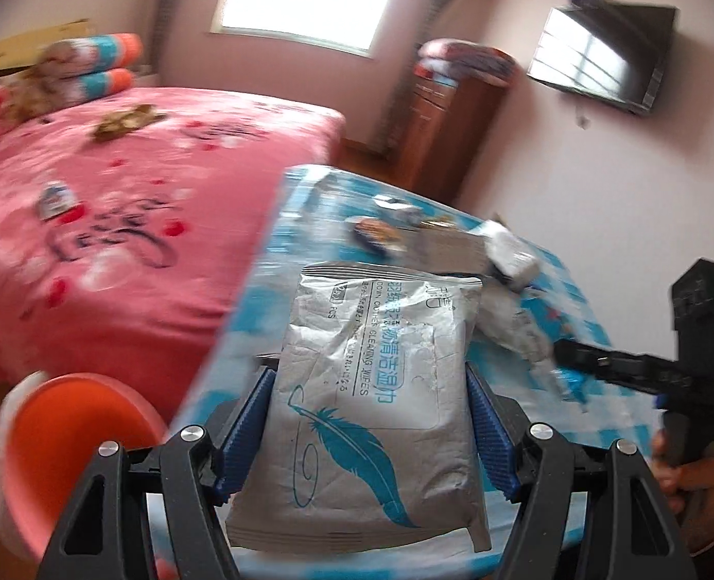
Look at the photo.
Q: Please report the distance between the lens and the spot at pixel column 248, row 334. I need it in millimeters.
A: 243 mm
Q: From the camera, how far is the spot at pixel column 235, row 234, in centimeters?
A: 50.1 cm
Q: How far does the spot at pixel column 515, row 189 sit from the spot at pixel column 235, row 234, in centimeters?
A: 122.2 cm
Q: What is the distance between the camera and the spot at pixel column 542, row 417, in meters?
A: 0.270 m
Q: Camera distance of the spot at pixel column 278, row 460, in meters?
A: 0.087 m
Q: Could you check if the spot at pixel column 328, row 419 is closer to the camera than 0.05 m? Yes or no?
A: no
